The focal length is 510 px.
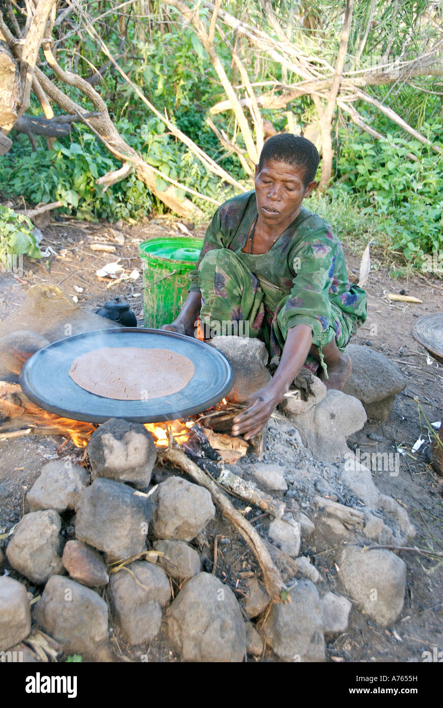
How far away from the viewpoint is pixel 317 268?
2.29 metres

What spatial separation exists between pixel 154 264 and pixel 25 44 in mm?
1592

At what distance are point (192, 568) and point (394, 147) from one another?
5536mm

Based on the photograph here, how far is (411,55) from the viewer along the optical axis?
220 inches

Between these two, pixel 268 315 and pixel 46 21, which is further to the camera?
pixel 46 21

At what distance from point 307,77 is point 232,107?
0.88 meters

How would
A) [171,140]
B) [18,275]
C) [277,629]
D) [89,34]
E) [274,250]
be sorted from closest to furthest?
[277,629]
[274,250]
[18,275]
[89,34]
[171,140]

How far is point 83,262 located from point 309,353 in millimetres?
2842

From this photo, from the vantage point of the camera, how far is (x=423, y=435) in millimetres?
3084

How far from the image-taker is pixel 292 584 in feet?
5.83

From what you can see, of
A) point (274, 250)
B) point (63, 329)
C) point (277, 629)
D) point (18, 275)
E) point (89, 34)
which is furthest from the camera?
point (89, 34)

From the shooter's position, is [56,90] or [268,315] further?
[56,90]

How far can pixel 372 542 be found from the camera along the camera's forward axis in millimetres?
2031

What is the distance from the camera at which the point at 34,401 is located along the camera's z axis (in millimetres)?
1830

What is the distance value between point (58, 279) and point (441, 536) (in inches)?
134

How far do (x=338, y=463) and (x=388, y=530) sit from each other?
400mm

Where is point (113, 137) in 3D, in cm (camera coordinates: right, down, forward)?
(-109, -220, 521)

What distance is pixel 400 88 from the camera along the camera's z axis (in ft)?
20.5

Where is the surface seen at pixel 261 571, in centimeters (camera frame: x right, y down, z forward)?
(14, 77, 182)

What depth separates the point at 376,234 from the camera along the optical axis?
5.87 meters

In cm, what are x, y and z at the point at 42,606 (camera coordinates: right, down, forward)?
(-54, 76, 155)

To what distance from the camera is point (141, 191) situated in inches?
219

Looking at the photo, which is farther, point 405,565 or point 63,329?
point 63,329
